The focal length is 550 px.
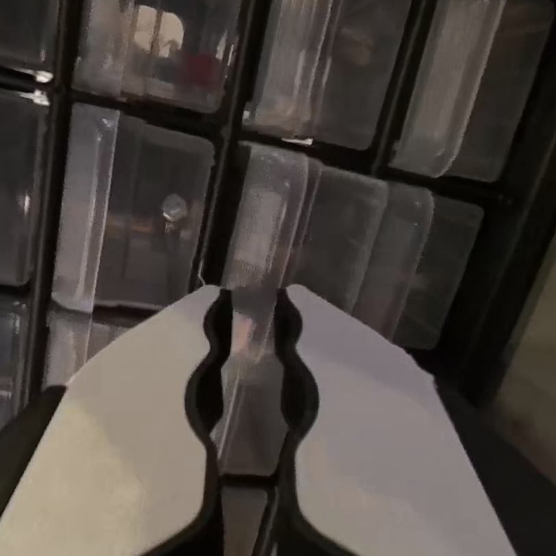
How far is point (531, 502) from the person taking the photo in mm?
73

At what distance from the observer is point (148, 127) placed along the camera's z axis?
15.7 centimetres

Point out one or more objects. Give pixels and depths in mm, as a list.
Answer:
- small bolt (174, 210): 166 mm

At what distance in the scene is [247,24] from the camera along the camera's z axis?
15.6 centimetres

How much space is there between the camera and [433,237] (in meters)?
0.187

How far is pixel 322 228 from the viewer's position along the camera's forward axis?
17.8 cm

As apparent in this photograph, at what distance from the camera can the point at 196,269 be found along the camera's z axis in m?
0.171
